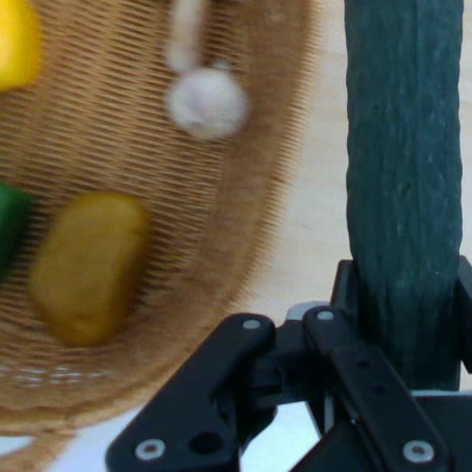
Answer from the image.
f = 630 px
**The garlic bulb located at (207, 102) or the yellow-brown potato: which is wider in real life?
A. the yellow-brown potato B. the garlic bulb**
A. the yellow-brown potato

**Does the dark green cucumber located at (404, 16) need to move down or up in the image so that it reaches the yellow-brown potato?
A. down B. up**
A. down

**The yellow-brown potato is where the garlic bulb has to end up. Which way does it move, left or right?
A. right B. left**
B. left

